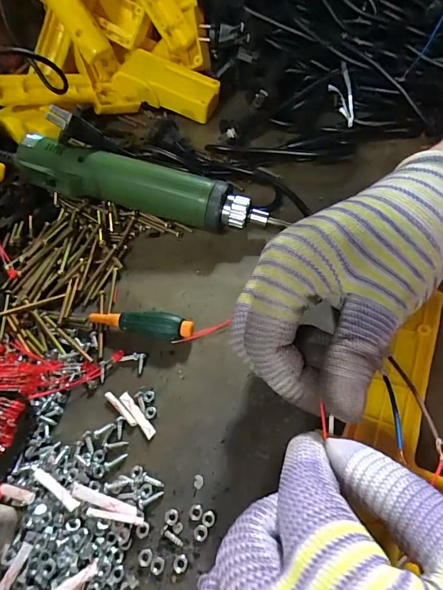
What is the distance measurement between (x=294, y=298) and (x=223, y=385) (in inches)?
4.00

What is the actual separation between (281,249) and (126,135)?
0.315m

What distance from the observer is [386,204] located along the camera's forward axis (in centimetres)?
17.3

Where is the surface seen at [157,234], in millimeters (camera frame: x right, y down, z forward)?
(-56, -53, 332)

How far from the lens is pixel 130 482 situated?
21.6 cm

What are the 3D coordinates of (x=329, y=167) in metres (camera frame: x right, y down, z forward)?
(0.104, -0.122, 0.367)

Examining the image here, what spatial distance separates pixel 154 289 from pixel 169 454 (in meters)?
0.125

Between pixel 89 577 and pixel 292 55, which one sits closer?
pixel 89 577

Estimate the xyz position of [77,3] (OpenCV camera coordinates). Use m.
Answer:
(-0.142, -0.288, 0.377)

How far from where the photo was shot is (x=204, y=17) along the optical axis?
383mm

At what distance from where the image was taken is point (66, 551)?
0.631 feet

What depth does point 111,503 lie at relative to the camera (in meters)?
0.207

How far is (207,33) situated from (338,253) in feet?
1.127

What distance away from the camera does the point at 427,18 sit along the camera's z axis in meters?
0.386

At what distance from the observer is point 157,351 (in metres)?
0.267

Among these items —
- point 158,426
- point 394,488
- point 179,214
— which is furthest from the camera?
point 179,214

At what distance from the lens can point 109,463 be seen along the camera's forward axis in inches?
8.75

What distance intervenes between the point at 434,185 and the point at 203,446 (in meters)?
0.186

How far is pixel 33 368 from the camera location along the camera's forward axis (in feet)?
0.827

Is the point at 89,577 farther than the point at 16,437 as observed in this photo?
No

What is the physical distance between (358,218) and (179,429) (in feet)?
0.521

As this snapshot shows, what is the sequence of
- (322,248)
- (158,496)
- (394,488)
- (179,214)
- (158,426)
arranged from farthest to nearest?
1. (179,214)
2. (158,426)
3. (158,496)
4. (322,248)
5. (394,488)

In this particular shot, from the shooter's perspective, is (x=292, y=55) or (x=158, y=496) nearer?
(x=158, y=496)
